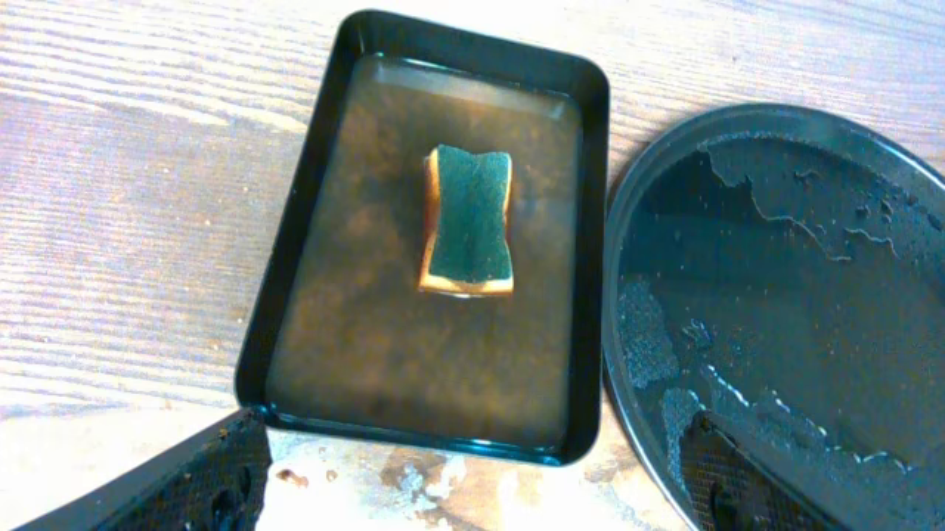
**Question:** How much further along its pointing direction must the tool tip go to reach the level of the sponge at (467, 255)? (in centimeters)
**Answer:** 18.4 cm

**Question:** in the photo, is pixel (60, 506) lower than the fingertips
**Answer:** yes

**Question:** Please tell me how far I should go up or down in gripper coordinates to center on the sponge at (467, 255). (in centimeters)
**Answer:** 4.6 cm down

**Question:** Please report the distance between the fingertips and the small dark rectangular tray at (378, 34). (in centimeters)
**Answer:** 30.8 cm

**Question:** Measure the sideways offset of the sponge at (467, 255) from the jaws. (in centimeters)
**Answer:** 0.5 cm to the left

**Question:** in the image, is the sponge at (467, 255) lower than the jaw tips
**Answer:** no

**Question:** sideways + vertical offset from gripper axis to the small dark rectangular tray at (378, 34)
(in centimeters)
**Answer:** 6.7 cm to the left; 7.1 cm up

